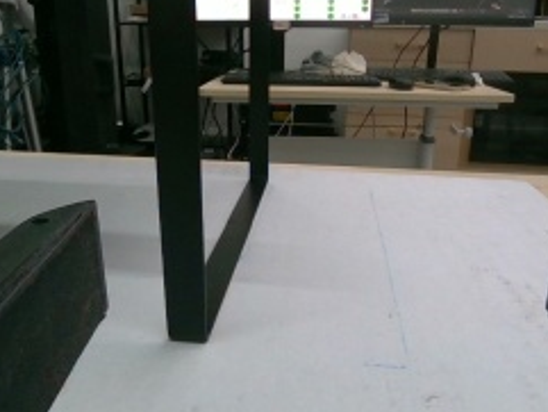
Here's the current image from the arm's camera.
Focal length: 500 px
Tell me the distance from the camera to the surface at 242,388.

approximately 16.3cm

Is the surface at 14,221 more remote from the camera than the surface at 239,299? Answer yes or no.

yes

Camera distance of the surface at 258,224?

approximately 29.5cm

How far is the surface at 217,224 from me, looking through this camera?

approximately 29.6cm

How far does the camera sit from the surface at 23,73?

approximately 219.7cm

Given 30cm, is the surface at 399,376 nearer the camera than that? Answer yes or no.

yes

What is the Euclidean distance between the surface at 23,73 and the surface at 14,221?

approximately 221.6cm

Give me the direct distance from the surface at 399,376 to the surface at 242,388.

approximately 5.3cm

